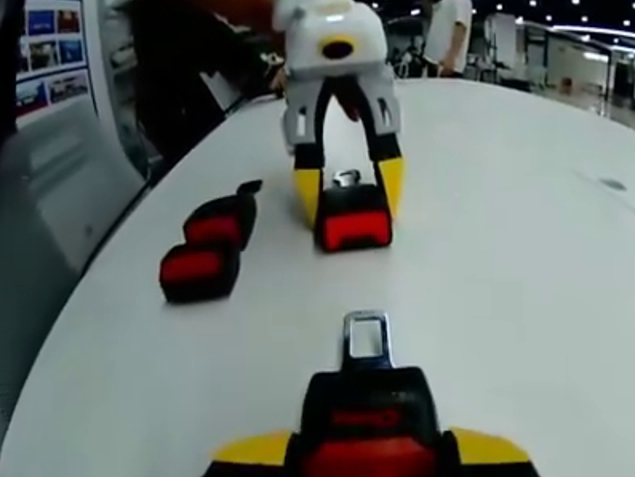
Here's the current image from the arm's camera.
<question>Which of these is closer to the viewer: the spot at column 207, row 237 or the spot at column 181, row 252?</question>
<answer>Weighing the spot at column 207, row 237 against the spot at column 181, row 252 for camera distance, the nearer is the spot at column 181, row 252.</answer>
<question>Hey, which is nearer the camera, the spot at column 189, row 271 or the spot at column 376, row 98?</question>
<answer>Between the spot at column 376, row 98 and the spot at column 189, row 271, the nearer to the camera turns out to be the spot at column 189, row 271.</answer>
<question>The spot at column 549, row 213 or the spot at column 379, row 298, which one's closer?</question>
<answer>For the spot at column 379, row 298 versus the spot at column 549, row 213, closer to the camera is the spot at column 379, row 298.</answer>
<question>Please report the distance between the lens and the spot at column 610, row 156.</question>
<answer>Relative to the camera, the spot at column 610, row 156 sits at a depth of 404 mm.</answer>
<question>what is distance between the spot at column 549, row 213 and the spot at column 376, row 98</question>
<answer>The spot at column 376, row 98 lies at a distance from the spot at column 549, row 213 of about 184 mm.</answer>
